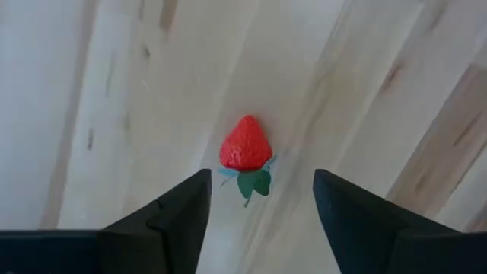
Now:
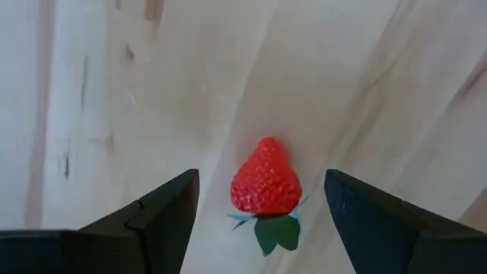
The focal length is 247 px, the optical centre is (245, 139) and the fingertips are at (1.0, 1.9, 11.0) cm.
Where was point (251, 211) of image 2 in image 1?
[235, 167]
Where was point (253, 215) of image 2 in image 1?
[236, 169]
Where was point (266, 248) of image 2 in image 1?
[245, 193]
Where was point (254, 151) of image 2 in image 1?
[238, 125]
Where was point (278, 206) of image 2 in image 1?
[254, 162]
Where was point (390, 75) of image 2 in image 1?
[334, 71]
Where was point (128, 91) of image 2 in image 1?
[143, 82]
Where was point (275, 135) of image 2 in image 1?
[252, 114]
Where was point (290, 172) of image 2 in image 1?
[263, 139]
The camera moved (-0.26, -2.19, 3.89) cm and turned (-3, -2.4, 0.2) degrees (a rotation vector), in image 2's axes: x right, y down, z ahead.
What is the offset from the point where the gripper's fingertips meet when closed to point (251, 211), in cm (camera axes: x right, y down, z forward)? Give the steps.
Match in image 1: (235, 167)
Lens distortion: small
Corrected for the turn = (235, 167) rotated by (3, 2.4, -0.2) degrees = (245, 154)
Disparity in y = 154 - 211 = -57 px
Pixels from centre = 154 - 139 = 15 px
Depth = (focal length * move down - pixels from centre * move ahead) / disparity = (247 * (-2.19) - 15 * 3.89) / (-57) = (-540.93 - 58.35) / (-57) = -599.28 / (-57) = 10.5 cm
Right of the camera = (x - centre x) * depth / focal length = (251 - 245) * 10.5 / 247 = 0.3 cm
Down from the camera = (y - centre y) * depth / focal length = (211 - 139) * 10.5 / 247 = 3.1 cm
From the fingertips = (right, down, depth) - fingertips = (0.3, 3.1, 10.5) - (1.0, 1.9, 11.0) = (-0.7, 1.2, -0.5) cm
Is that point where the fingertips would close? yes
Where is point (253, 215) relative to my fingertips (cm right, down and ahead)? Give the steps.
Match in image 1: (236, 169)
Lens distortion: small
Corrected for the turn = (236, 169) rotated by (3, 2.4, -0.2) degrees = (246, 156)
Disparity in y = 156 - 215 = -59 px
Pixels from centre = 156 - 139 = 17 px
Depth = (focal length * move down - pixels from centre * move ahead) / disparity = (247 * (-2.19) - 17 * 3.89) / (-59) = (-540.93 - 66.13) / (-59) = -607.06 / (-59) = 10.3 cm
Right of the camera = (x - centre x) * depth / focal length = (253 - 245) * 10.3 / 247 = 0.3 cm
Down from the camera = (y - centre y) * depth / focal length = (215 - 139) * 10.3 / 247 = 3.2 cm
From the fingertips = (right, down, depth) - fingertips = (0.3, 3.2, 10.3) - (1.0, 1.9, 11.0) = (-0.7, 1.3, -0.7) cm
Is that point where the fingertips would close? yes
